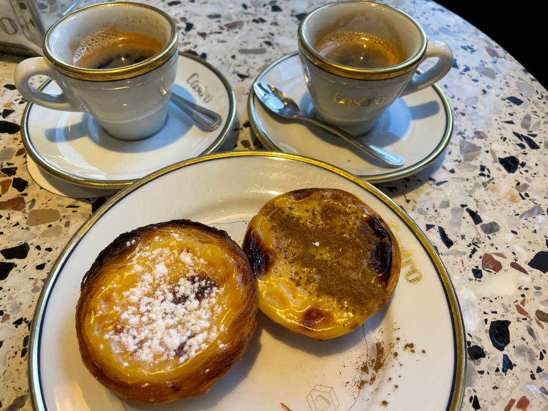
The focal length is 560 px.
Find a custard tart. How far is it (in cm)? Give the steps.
Location: (166, 312)
Edges: (97, 379), (234, 243)
Span in pixels = √((234 - 97)² + (379 - 243)²) = 193 px
Real span ≈ 8.2 cm
Distance = focal length · real span / span in pixels = 560 · 8.2 / 193 = 23.8 cm
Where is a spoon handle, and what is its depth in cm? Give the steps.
Location: (360, 144)
Edges: (299, 115), (403, 164)
Span in pixels = √((403 - 299)² + (164 - 115)²) = 115 px
Real span ≈ 6.3 cm
Distance = focal length · real span / span in pixels = 560 · 6.3 / 115 = 30.7 cm
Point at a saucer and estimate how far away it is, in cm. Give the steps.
Location: (121, 158)
Edges: (31, 158), (235, 107)
Span in pixels = √((235 - 31)² + (158 - 107)²) = 210 px
Real span ≈ 11.8 cm
Distance = focal length · real span / span in pixels = 560 · 11.8 / 210 = 31.5 cm
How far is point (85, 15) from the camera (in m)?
0.308
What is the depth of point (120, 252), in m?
0.245
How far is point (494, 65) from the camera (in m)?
0.391
